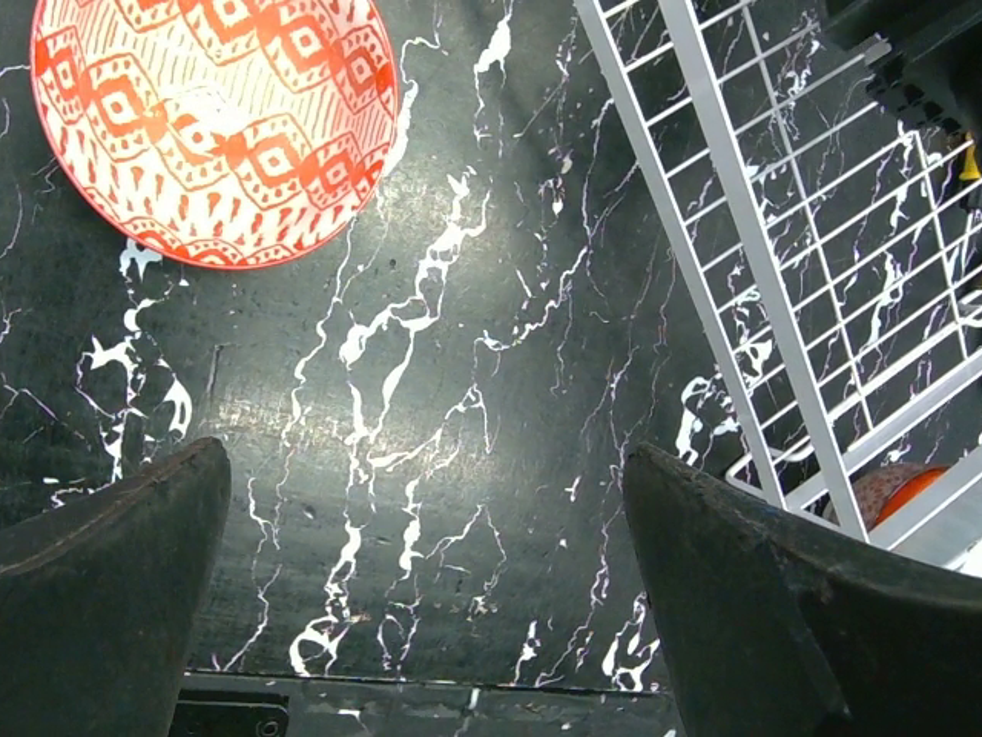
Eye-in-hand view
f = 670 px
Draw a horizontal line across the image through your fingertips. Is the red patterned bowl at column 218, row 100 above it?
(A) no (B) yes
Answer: (B) yes
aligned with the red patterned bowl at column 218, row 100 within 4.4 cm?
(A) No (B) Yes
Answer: (A) No
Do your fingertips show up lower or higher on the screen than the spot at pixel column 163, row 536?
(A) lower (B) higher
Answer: (B) higher
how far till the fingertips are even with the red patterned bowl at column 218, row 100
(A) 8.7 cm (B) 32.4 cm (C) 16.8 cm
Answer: (C) 16.8 cm
